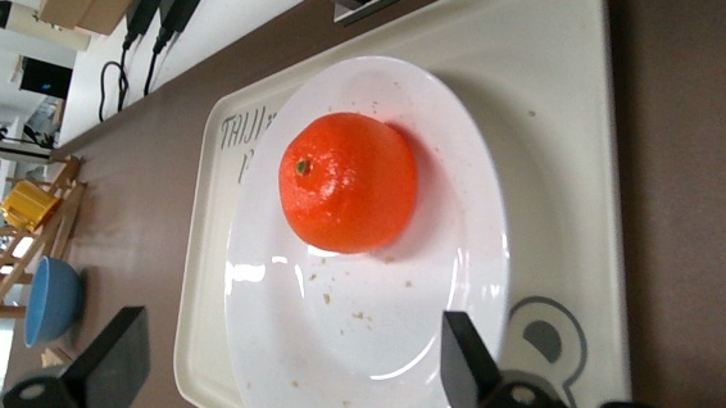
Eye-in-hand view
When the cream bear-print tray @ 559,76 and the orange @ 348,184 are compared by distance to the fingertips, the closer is the orange.
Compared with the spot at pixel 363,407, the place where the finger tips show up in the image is higher.
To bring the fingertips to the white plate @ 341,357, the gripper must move 1.8 cm right, 8.2 cm down and 11.9 cm forward.
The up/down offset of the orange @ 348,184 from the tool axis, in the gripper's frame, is 3.0 cm up.
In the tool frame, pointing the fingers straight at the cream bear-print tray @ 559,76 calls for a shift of 11.4 cm right and 8.1 cm up.
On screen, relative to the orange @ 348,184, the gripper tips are lower.
